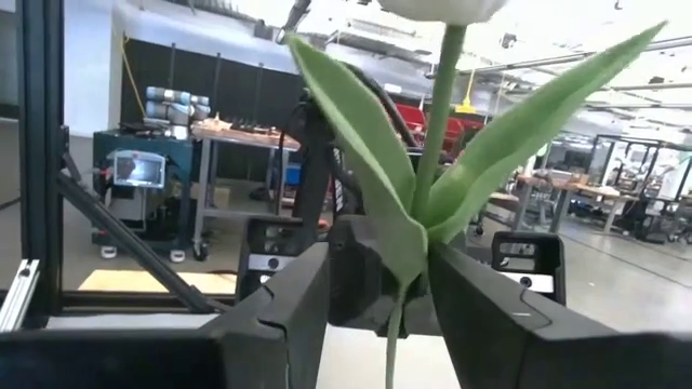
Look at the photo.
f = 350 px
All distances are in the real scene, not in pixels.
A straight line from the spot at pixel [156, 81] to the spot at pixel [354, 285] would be 4.41 metres long.
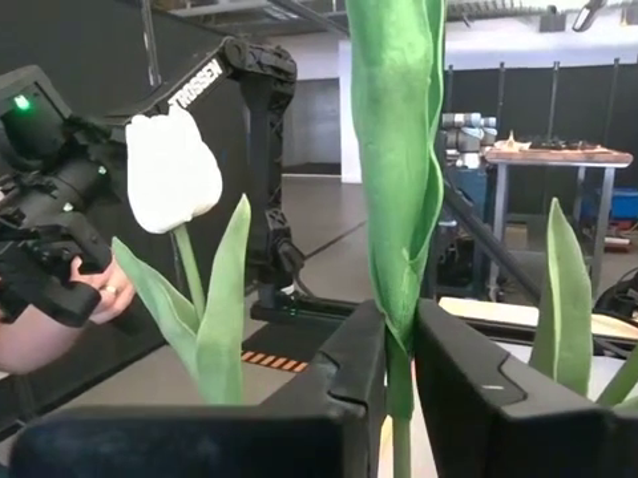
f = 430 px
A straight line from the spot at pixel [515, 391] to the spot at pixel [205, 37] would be 2.80 metres long.
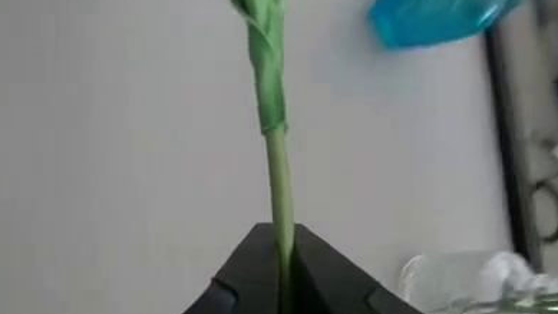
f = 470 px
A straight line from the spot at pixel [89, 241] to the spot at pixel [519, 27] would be 2.33 metres long.
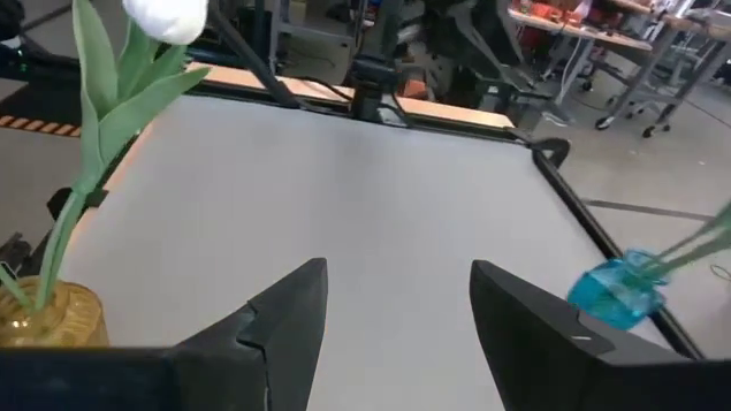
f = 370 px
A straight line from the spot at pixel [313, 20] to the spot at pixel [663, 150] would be 3.15 metres long.
